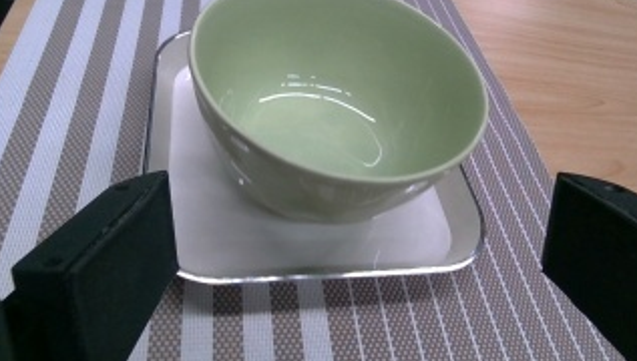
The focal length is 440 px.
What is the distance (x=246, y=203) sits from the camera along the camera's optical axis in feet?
0.66

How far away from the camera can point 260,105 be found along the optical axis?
22.2cm

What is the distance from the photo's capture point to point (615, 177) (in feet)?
0.90

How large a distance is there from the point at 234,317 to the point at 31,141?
0.402 ft

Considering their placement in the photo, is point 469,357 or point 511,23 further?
point 511,23

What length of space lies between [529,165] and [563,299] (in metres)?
0.09

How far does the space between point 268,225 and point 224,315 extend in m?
0.04

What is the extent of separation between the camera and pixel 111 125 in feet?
0.69

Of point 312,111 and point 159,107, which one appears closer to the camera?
point 159,107

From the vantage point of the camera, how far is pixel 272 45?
0.703 feet

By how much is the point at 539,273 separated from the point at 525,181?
60 mm

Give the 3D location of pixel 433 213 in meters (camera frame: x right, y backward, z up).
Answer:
(0.057, -0.219, -0.016)

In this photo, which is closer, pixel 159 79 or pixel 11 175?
pixel 11 175

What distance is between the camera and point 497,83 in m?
0.31

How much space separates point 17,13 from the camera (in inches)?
9.53

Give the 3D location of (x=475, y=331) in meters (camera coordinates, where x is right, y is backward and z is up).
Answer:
(0.067, -0.188, -0.065)

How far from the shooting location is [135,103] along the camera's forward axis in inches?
8.73

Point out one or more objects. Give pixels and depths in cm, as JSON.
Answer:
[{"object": "plate", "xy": [308, 245], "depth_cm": 19.1}]
